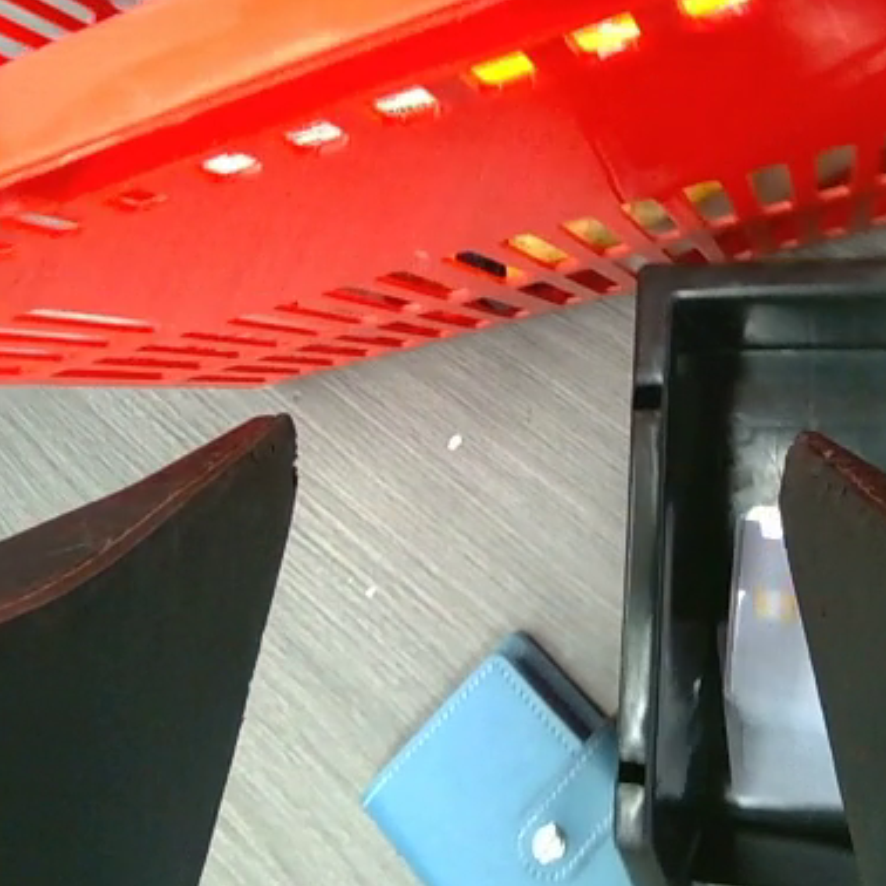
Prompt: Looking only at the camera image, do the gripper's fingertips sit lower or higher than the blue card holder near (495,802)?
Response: The gripper's fingertips are higher in the camera image.

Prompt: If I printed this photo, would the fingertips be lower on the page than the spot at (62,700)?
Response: No.

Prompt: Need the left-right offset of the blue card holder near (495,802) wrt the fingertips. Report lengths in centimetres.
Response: From here, 1.4 centimetres to the left.

